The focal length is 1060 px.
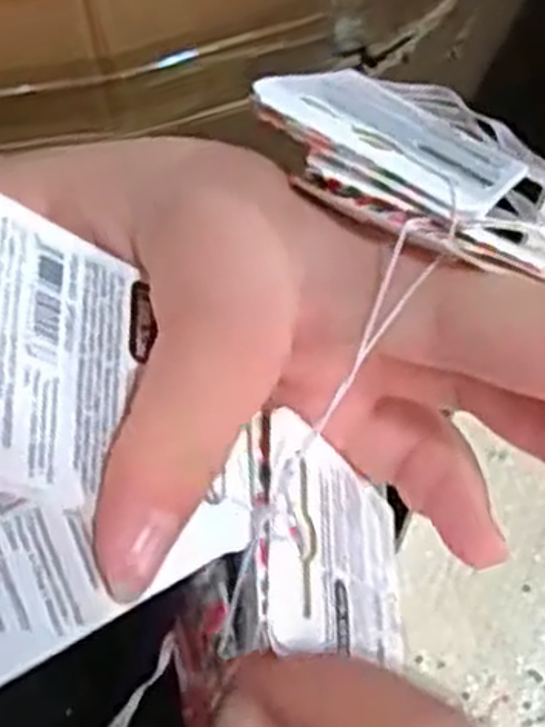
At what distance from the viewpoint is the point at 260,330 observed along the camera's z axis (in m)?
0.160

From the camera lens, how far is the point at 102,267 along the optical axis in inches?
6.88

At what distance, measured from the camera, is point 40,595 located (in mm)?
149

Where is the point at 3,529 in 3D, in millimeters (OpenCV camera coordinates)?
(-36, 22, 148)

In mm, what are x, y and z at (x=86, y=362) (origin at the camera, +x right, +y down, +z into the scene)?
(-28, 0, 165)

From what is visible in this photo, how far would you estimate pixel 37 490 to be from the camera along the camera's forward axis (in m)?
0.151

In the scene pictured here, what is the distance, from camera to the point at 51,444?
0.506ft

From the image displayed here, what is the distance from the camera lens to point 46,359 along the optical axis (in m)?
0.159

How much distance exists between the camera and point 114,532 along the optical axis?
154mm

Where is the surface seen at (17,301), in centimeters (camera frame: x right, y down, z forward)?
(-3.7, -0.9, 15.9)

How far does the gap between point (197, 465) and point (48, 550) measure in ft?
0.076

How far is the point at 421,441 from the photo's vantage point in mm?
209

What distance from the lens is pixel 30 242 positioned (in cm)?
16.5
